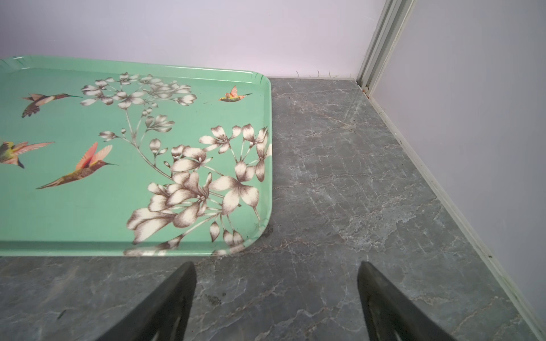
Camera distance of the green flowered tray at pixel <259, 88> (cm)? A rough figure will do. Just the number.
35
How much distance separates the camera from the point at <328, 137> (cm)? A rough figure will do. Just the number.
29
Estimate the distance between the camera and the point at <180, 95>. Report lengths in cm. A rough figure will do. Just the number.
31
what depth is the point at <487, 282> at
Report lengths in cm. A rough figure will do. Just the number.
18
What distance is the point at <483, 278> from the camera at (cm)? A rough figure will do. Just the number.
18
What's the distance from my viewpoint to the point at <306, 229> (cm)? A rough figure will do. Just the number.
20
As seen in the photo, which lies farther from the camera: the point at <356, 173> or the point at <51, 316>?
point at <356, 173>
